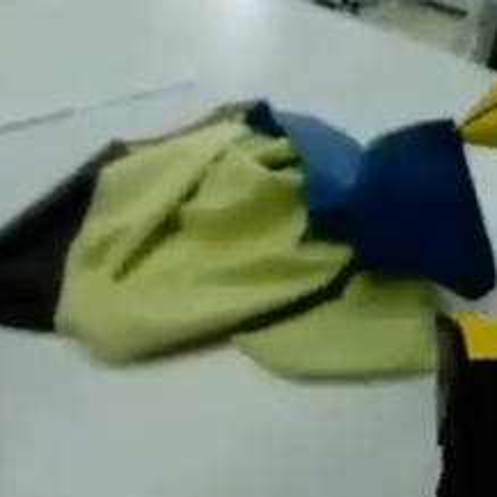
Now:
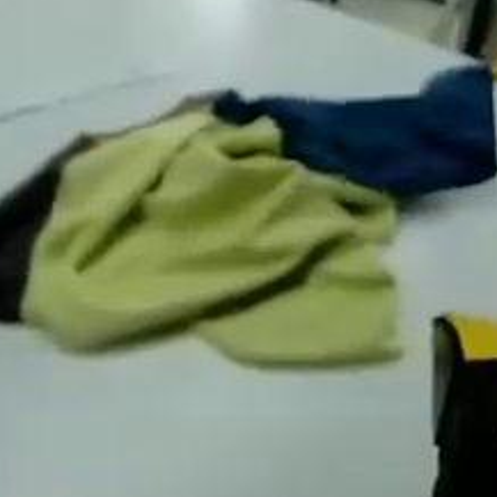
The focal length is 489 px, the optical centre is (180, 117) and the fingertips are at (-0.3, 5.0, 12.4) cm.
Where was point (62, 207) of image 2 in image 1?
[98, 214]
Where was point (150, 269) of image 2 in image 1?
[186, 279]
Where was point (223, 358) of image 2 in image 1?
[260, 371]
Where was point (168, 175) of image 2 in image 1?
[204, 184]
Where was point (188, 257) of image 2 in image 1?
[225, 268]
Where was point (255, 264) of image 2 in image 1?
[292, 276]
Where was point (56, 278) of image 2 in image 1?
[91, 286]
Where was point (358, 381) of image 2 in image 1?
[393, 394]
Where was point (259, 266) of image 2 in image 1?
[297, 278]
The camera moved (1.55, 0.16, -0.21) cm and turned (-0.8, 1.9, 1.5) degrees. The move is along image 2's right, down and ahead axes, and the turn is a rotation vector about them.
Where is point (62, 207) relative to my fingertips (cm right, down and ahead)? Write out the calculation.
In image 1: (98, 214)
Lens distortion: small
With the camera's turn undone = (98, 214) rotated by (0.8, -1.9, -1.5) degrees = (84, 210)
Shift in x = 84 - 62 = 22 px
Pixels from centre = 84 - 180 = -96 px
Depth = (focal length * move right - pixels from centre * move ahead) / shift = (489 * 1.55 - (-96) * (-0.21)) / 22 = (757.95 - 20.16) / 22 = 737.79 / 22 = 33.5 cm
Right of the camera ≈ -8.3 cm
Down from the camera ≈ 6.3 cm
Offset = (right, down, depth) - fingertips = (-8.3, 6.3, 33.5) - (-0.3, 5.0, 12.4) = (-8.0, 1.3, 21.1) cm
Between the fingers? no
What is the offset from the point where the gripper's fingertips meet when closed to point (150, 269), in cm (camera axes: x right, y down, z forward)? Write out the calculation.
In image 1: (186, 279)
Lens distortion: too large to triangulate
Depth by eye ≈ 29.7 cm
Right of the camera ≈ -1.9 cm
Down from the camera ≈ 9.5 cm
Offset = (right, down, depth) - fingertips = (-1.9, 9.5, 29.7) - (-0.3, 5.0, 12.4) = (-1.6, 4.5, 17.3) cm
Between the fingers? no
